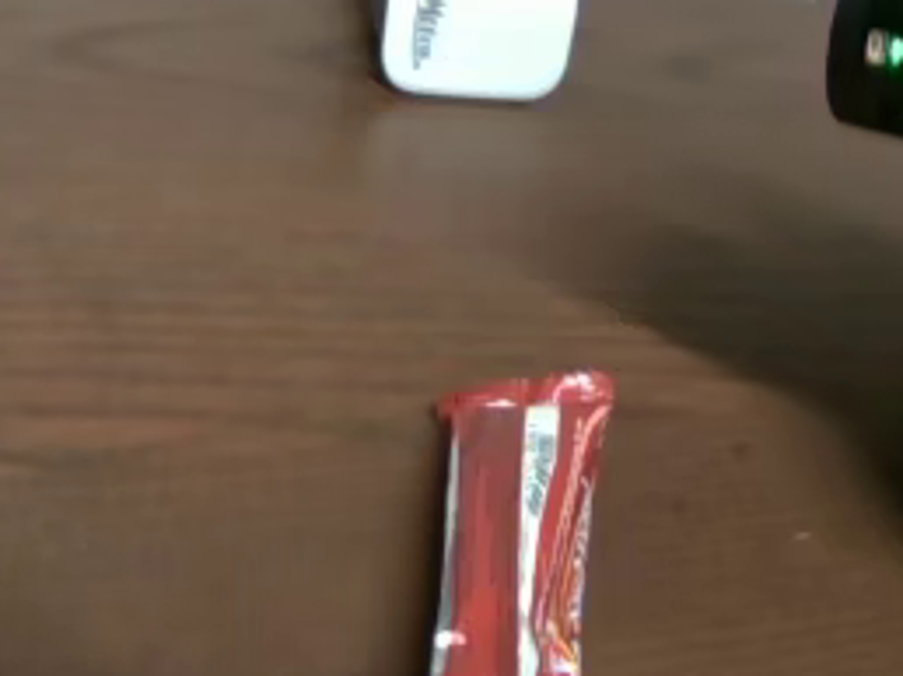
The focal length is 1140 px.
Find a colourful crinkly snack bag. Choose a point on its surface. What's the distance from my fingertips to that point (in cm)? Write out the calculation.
Where the fingertips would meet: at (420, 587), depth: about 9.5 cm
Colourful crinkly snack bag: at (551, 450), depth: about 31.7 cm
Forward = object depth - fingertip depth = 31.7 - 9.5 = 22.2 cm
Right of the fingertips: about 3.4 cm
Down from the fingertips: about 4.0 cm
Distance = sqrt(forward^2 + right^2 + down^2) = sqrt(22.2^2 + 3.4^2 + 4.0^2) = 22.8 cm
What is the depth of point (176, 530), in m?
0.30
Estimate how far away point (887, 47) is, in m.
0.25
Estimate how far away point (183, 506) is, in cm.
30.9
